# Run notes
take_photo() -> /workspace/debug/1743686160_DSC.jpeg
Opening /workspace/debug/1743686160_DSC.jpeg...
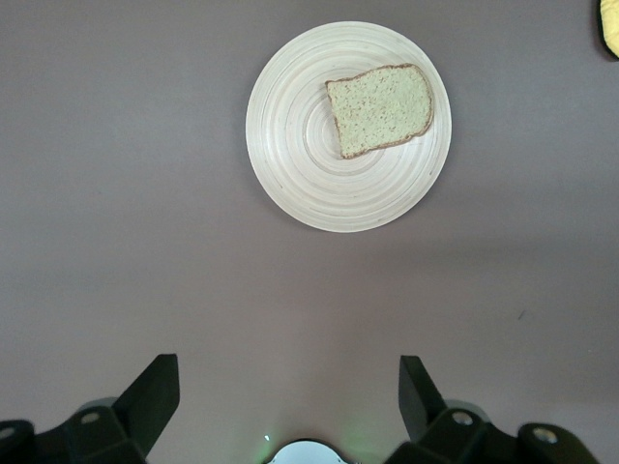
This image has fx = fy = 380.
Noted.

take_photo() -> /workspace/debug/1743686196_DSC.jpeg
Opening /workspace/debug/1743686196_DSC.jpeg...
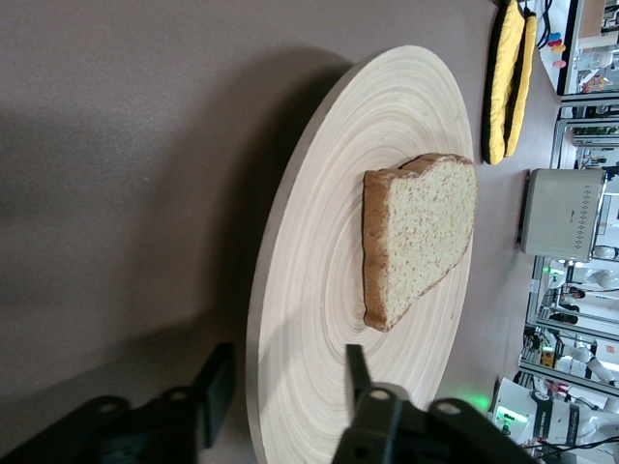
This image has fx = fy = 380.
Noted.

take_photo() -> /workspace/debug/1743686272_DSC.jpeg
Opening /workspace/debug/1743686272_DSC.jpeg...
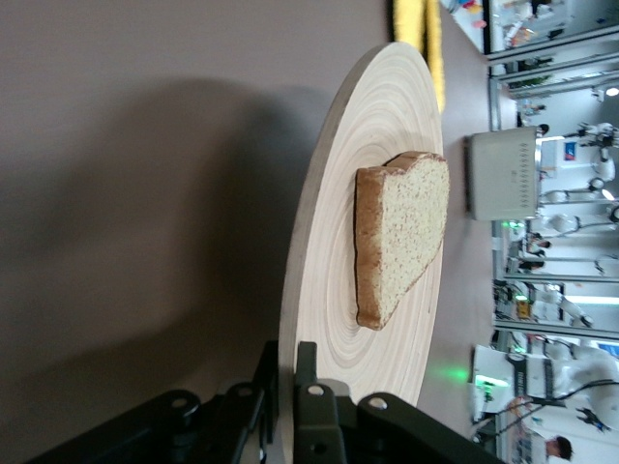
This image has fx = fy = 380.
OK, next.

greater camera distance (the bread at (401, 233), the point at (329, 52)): The point at (329, 52).
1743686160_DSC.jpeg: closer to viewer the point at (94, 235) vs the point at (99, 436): The point at (99, 436).
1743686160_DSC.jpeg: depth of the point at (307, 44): 538 millimeters.
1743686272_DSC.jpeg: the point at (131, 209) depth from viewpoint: 176 millimeters.
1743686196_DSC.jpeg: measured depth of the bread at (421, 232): 285 millimeters.
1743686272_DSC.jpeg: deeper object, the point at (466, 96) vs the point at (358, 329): The point at (466, 96).
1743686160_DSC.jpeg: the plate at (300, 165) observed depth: 595 millimeters.
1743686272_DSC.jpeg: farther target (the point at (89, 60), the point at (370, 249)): The point at (370, 249).
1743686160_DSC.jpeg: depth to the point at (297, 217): 603 millimeters.
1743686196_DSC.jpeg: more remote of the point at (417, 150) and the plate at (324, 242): The point at (417, 150).
